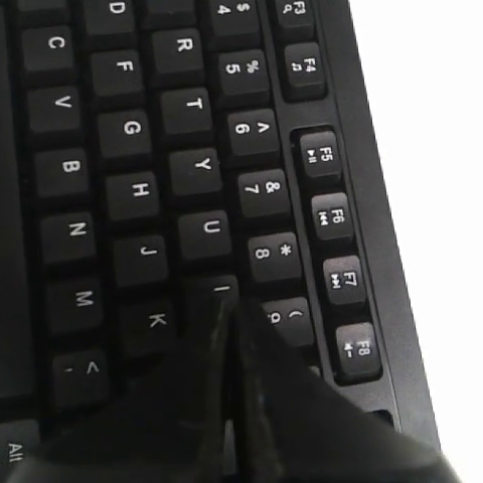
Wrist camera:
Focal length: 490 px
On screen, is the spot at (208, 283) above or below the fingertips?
above
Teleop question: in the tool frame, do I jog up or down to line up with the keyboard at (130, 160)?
up
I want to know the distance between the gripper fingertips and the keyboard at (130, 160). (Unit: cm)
roughly 6.4 cm
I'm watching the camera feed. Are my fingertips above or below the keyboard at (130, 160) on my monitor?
below
